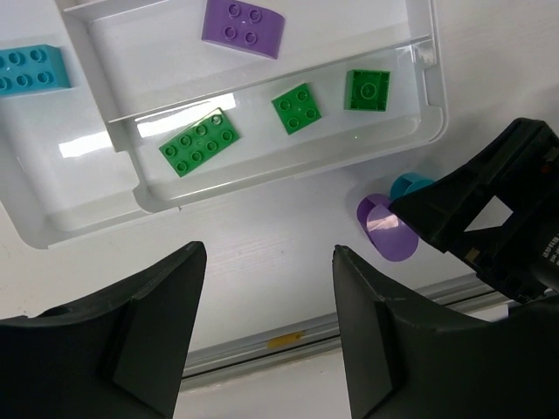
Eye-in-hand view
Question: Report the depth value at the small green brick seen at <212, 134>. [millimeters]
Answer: About 295 millimeters

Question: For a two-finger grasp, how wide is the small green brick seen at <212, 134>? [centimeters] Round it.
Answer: About 3 centimeters

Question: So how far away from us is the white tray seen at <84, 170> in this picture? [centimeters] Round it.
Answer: About 31 centimeters

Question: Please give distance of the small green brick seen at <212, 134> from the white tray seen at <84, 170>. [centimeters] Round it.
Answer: About 12 centimeters

